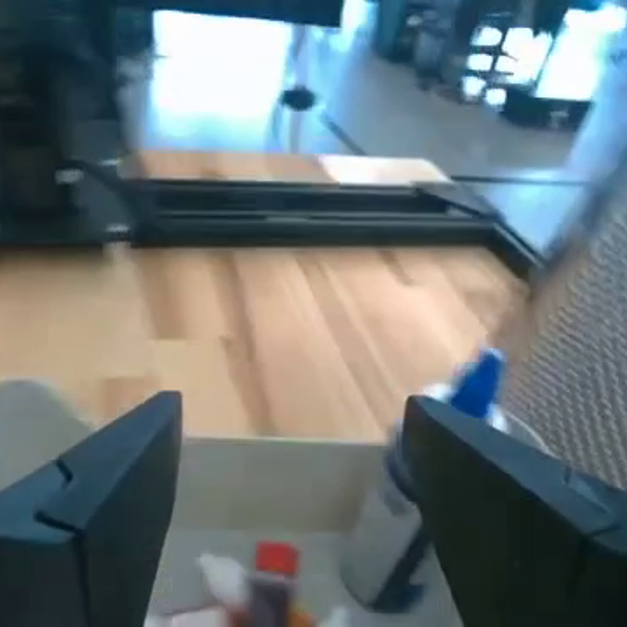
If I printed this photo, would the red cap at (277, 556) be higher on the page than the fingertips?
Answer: No
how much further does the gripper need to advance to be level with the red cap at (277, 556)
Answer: 56 mm
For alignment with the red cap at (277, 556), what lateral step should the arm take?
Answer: Left: 2 mm
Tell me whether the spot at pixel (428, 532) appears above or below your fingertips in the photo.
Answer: Below
